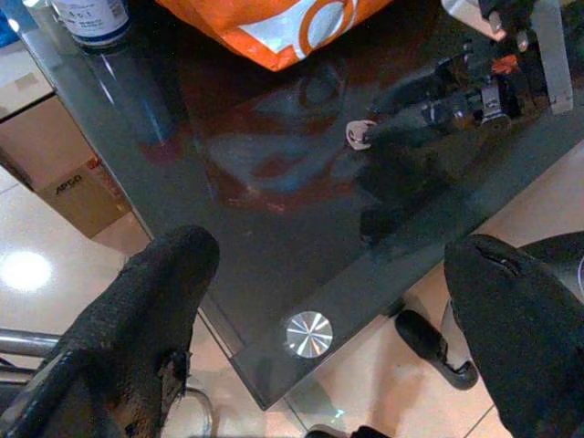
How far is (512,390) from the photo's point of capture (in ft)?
0.233

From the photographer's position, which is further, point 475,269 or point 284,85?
point 284,85

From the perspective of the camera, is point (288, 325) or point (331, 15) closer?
point (288, 325)

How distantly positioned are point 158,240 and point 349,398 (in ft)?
2.407

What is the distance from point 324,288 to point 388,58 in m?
0.232

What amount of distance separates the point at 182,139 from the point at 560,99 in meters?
0.265

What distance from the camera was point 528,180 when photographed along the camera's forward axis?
0.961 feet

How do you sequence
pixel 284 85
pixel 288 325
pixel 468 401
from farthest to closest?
1. pixel 468 401
2. pixel 284 85
3. pixel 288 325

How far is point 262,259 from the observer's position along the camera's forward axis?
0.270 meters

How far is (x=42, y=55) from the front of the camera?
362 mm

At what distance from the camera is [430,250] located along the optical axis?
272mm

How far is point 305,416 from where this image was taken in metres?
0.714

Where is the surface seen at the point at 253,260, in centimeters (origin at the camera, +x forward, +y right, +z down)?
(27.0, -2.8, 2.6)

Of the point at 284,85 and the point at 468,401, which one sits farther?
the point at 468,401

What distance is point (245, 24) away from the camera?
11.40 inches

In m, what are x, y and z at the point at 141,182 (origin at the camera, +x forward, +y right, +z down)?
(0.300, -0.122, -0.034)

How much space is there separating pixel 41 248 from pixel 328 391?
719 millimetres

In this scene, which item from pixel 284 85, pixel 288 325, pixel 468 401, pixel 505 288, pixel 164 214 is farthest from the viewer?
pixel 468 401

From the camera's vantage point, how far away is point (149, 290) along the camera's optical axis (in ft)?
0.224

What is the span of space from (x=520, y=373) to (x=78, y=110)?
38.0 centimetres

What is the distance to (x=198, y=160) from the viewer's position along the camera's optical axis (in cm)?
30.6

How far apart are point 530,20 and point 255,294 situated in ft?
0.711

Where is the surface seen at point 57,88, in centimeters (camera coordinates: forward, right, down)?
(34.7, -22.1, -13.0)
